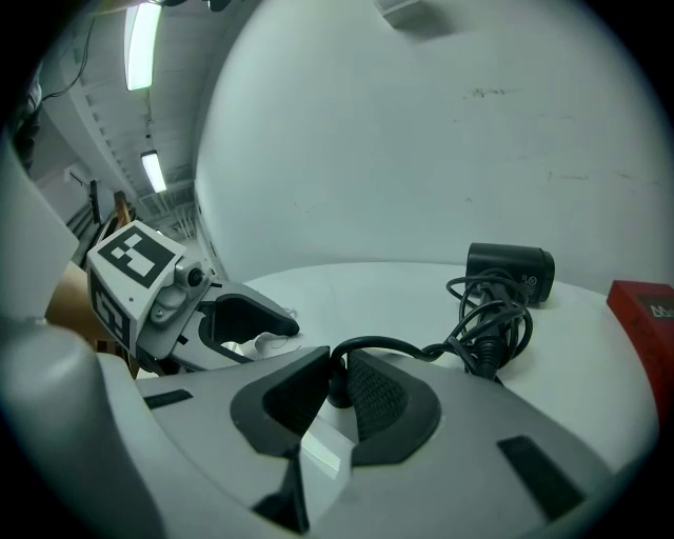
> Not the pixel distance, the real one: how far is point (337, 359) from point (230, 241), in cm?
Around 169.1 centimeters
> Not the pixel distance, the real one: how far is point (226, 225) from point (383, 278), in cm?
Around 151.4 centimeters
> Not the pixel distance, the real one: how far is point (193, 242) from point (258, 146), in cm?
Around 552.6 centimeters
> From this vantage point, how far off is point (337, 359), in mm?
Around 98 millimeters
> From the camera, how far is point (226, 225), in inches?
Around 49.6 inches
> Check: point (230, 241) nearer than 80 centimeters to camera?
No
